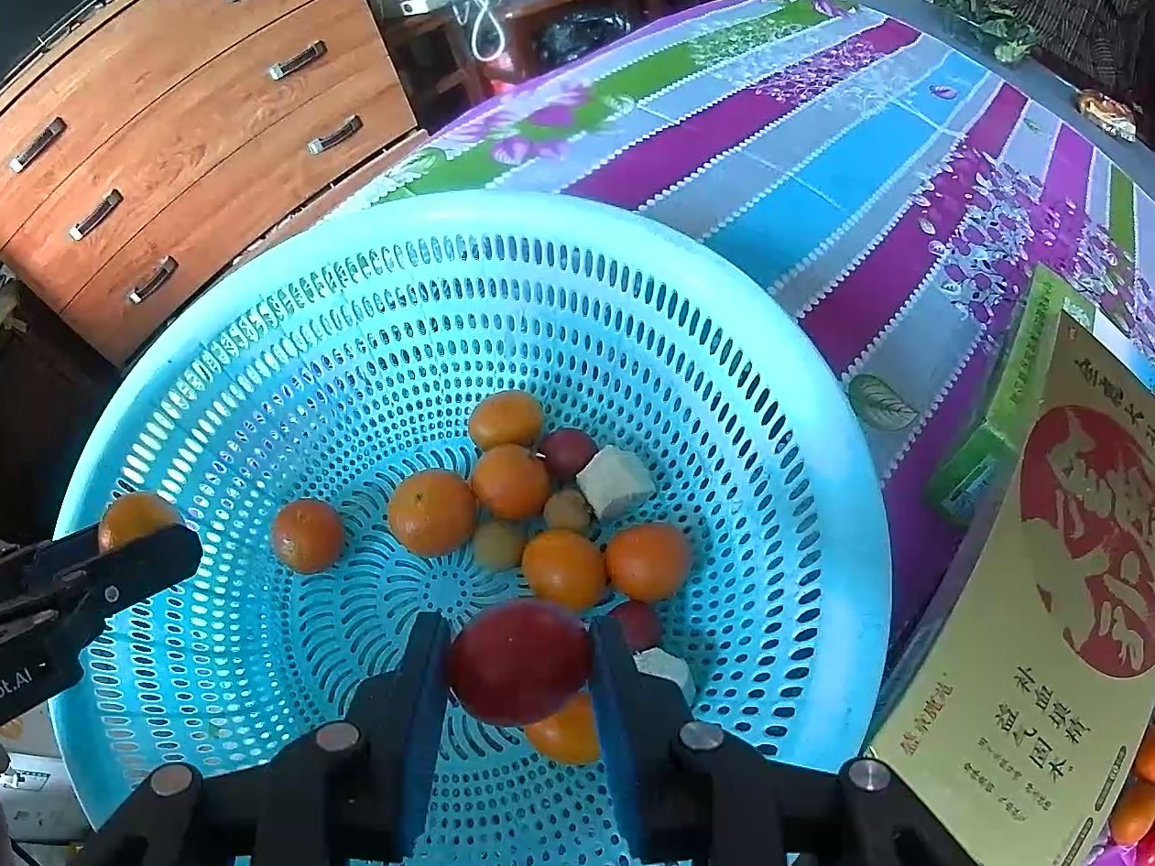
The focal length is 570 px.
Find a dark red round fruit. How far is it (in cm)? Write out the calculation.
Pixel: (521, 657)
Endpoints: (468, 710), (570, 612)
Span in pixels = √((570 - 468)² + (710 - 612)²) = 141 px
Actual span ≈ 2.9 cm
Distance from the camera = focal length × actual span / span in pixels = 570 × 2.9 / 141 = 11.7 cm
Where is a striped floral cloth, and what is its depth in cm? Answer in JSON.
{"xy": [873, 174], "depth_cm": 35.6}
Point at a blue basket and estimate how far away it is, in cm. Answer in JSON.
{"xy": [338, 364], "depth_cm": 30.8}
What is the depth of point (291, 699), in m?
0.268
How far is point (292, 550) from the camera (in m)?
0.276
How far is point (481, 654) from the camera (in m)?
0.109
